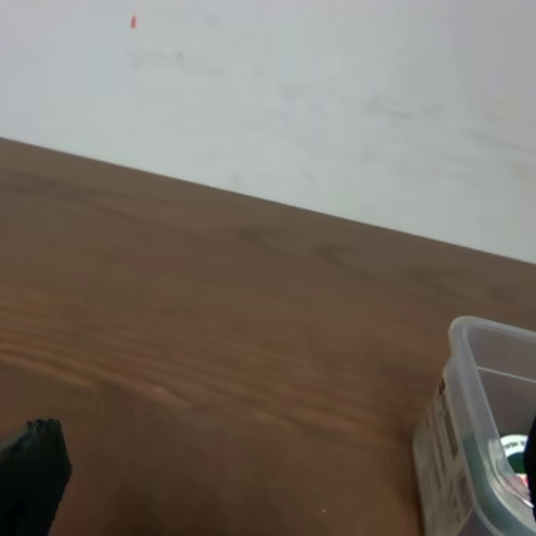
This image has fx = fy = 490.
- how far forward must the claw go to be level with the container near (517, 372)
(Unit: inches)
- 7 inches along the approach axis.
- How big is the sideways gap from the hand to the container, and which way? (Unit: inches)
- About 6 inches to the right.
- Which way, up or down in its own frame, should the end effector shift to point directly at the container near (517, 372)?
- It's down.
